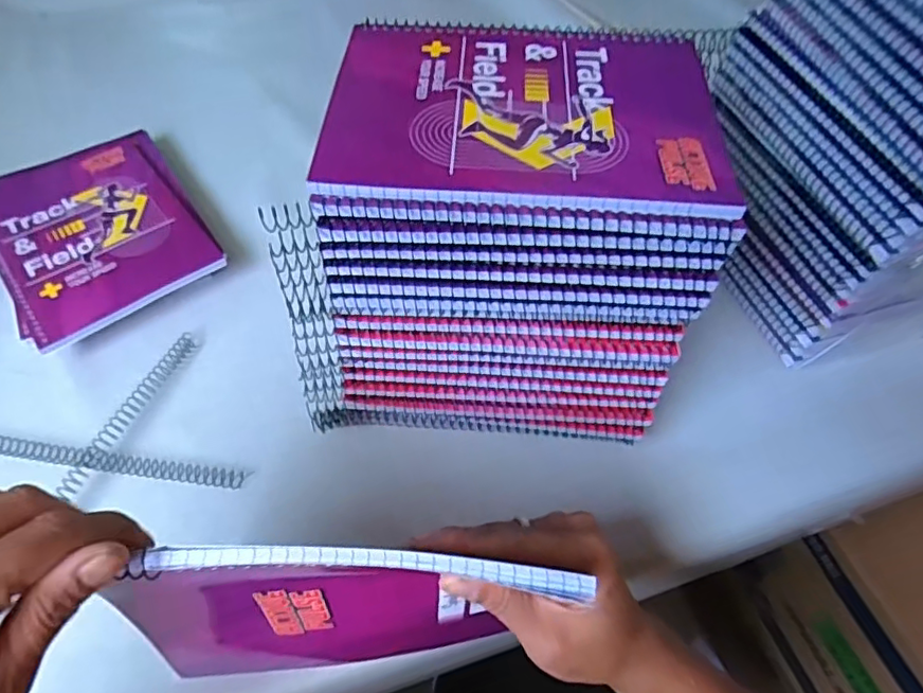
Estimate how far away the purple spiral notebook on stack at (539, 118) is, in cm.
31.3
